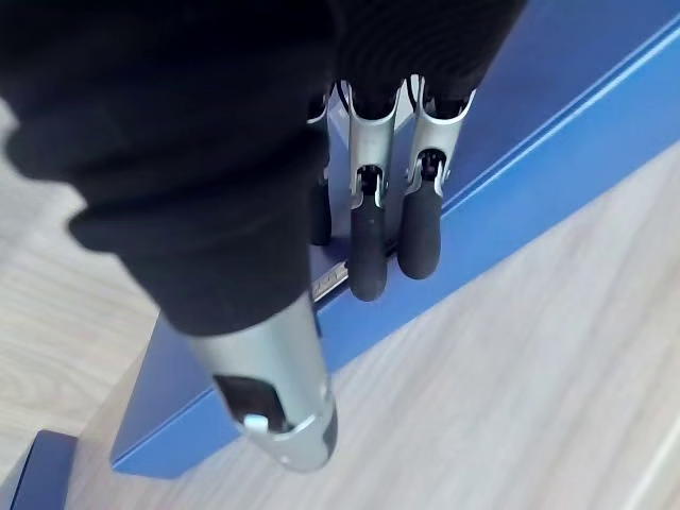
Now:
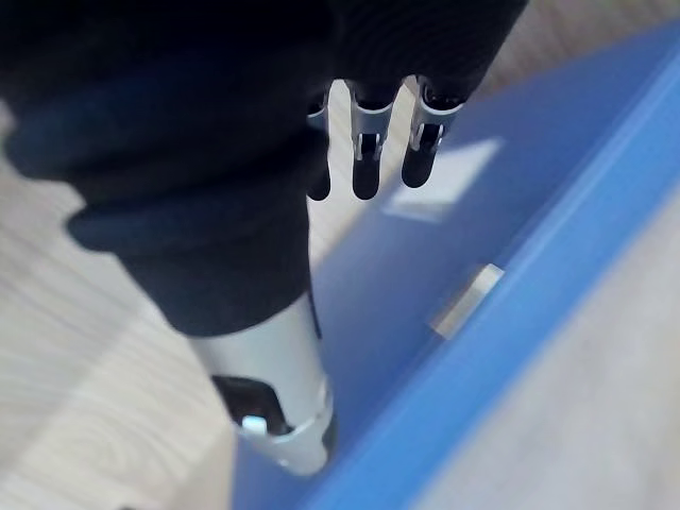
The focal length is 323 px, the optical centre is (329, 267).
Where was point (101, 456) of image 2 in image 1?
[8, 388]
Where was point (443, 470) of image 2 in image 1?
hidden
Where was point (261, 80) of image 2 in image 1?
on the gripper
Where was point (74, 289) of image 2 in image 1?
out of view
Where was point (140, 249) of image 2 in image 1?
on the gripper
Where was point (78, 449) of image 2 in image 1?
out of view
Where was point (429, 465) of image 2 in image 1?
hidden
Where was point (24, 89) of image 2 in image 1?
on the gripper
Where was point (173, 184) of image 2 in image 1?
on the gripper
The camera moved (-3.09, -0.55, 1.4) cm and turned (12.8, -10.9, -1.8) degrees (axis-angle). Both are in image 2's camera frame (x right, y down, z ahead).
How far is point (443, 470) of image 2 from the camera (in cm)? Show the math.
Match in image 1: hidden, so can't triangulate
Depth by eye ≈ 13.9 cm
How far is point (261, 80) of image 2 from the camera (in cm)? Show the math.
Match in image 1: it moves with the camera, so can't triangulate
Depth by eye ≈ 4.5 cm
